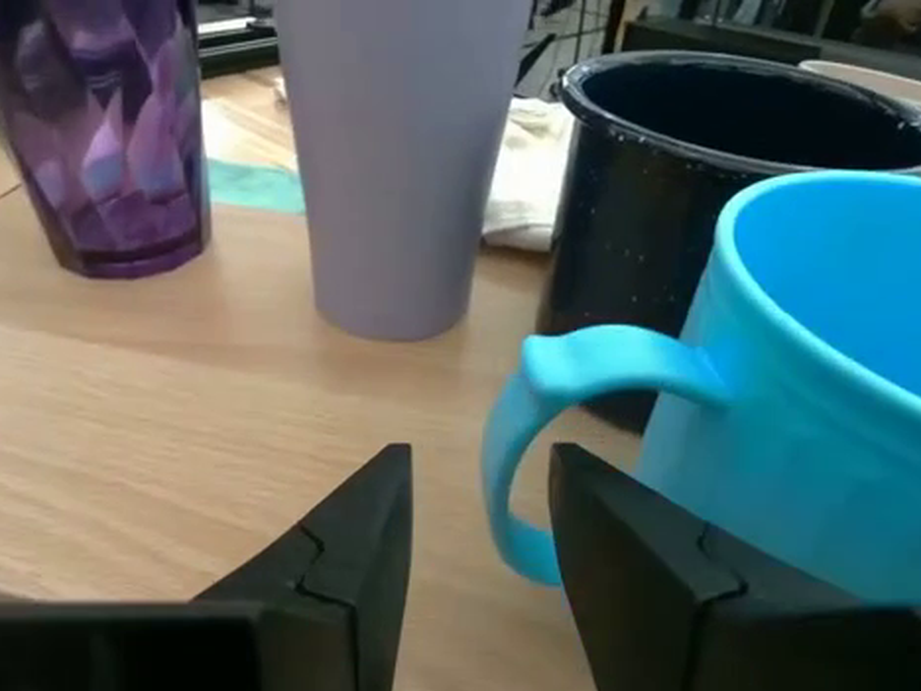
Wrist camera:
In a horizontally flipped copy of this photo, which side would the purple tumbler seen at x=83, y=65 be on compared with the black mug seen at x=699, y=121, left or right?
right
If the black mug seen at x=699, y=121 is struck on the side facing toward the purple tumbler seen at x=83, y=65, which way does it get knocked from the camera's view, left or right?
right
